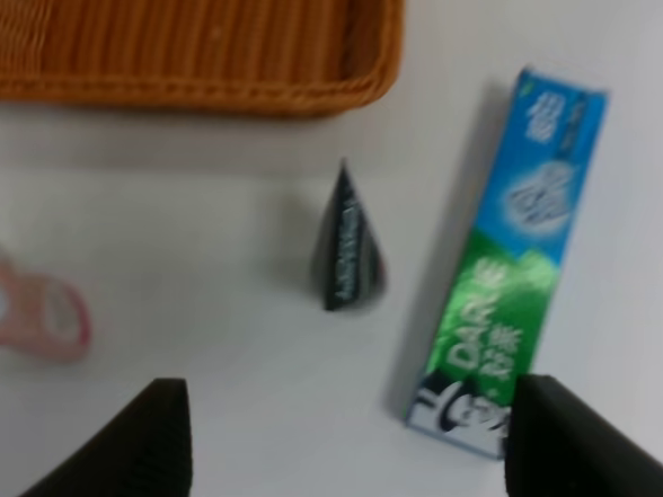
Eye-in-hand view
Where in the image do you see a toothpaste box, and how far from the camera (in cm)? [509, 259], 39 centimeters
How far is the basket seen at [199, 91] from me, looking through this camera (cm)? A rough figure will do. Roughly 38 centimeters.
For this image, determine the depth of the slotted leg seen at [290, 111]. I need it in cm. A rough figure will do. I can't find the slotted leg in this picture.
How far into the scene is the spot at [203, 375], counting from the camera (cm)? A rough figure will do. I'd say 43 centimeters.
